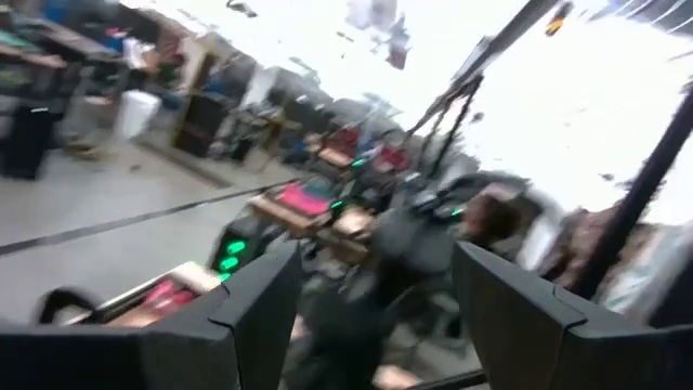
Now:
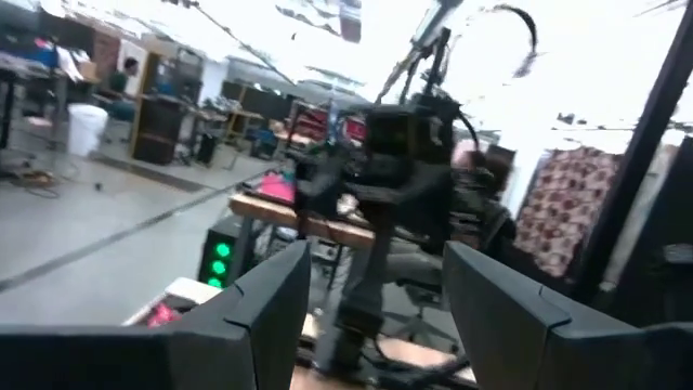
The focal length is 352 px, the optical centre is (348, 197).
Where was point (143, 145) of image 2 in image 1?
[184, 137]
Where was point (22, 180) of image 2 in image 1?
[71, 151]
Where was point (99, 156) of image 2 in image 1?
[142, 140]
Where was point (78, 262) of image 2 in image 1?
[104, 234]
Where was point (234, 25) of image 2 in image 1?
[289, 40]
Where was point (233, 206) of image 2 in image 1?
[252, 207]
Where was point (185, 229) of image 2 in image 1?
[205, 221]
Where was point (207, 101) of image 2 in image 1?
[250, 105]
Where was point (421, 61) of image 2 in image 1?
[456, 99]
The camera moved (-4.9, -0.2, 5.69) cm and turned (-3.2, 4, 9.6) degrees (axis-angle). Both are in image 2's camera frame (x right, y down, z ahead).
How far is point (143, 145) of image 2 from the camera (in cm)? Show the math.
In image 1: (184, 137)
Lens distortion: small
Without the rotation = (184, 137) rotated by (3.2, -4, -9.6) degrees = (142, 146)
Parallax in x = 142 - 143 = -1 px, too small to triangulate
Depth ≈ 476.8 cm
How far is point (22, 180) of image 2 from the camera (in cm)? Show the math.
In image 1: (71, 151)
Lens distortion: small
Without the rotation = (71, 151) rotated by (3.2, -4, -9.6) degrees = (21, 180)
Parallax in x = 21 - 22 = -1 px, too small to triangulate
Depth ≈ 315.4 cm
